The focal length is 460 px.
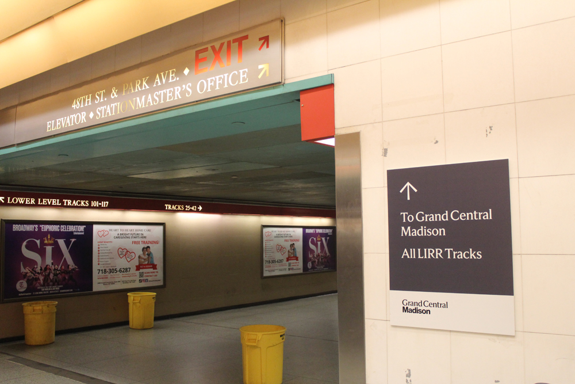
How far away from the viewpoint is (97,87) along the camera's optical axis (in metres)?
4.45

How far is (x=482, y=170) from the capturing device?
254 centimetres

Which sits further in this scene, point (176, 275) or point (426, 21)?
point (176, 275)

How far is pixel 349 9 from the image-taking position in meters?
3.01

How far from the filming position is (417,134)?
273 cm

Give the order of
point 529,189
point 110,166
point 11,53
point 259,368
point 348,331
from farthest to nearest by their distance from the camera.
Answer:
point 110,166, point 259,368, point 11,53, point 348,331, point 529,189

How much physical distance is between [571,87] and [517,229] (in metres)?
0.76

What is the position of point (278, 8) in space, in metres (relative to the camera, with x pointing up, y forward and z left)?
(1.31, 3.32, 0.07)

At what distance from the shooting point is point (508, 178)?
2461mm

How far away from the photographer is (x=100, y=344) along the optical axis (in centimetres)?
905

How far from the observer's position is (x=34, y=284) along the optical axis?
988 cm

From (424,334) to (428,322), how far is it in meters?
0.07

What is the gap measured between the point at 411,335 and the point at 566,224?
1029mm

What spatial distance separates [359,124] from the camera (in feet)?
9.63

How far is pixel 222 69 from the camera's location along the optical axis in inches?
138

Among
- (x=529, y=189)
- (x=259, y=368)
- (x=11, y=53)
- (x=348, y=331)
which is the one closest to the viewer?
(x=529, y=189)

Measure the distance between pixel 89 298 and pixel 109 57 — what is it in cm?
794

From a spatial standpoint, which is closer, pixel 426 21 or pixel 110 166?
pixel 426 21

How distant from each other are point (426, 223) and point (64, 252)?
975cm

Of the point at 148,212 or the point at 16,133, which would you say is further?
the point at 148,212

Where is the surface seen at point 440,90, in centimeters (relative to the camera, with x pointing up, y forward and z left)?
(58, 266, -88)

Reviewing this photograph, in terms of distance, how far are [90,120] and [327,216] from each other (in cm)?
1423

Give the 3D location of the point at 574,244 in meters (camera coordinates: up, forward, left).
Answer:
(-0.26, 2.29, -1.42)
